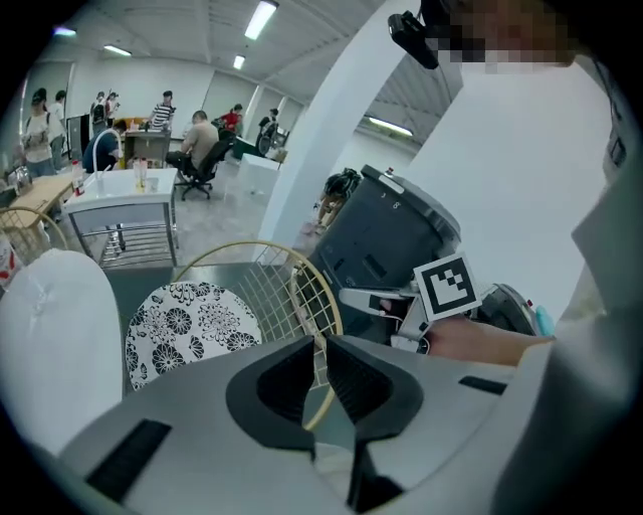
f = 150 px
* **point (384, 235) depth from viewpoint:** 61.7 centimeters
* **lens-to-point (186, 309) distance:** 35.7 centimeters
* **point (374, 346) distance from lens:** 8.1 centimeters
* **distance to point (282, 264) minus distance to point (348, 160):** -292.7 centimeters
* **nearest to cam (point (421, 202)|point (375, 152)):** point (421, 202)
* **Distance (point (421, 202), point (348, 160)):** 483.9 centimeters
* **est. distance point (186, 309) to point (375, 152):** 493.1 centimeters
